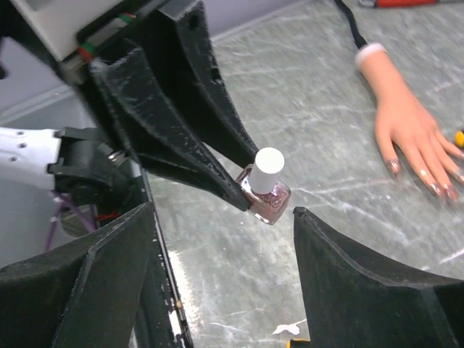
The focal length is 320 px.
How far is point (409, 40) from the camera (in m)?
0.544
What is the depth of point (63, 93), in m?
0.632
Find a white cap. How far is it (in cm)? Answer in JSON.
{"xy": [268, 164], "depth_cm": 16.6}
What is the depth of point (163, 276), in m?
0.447
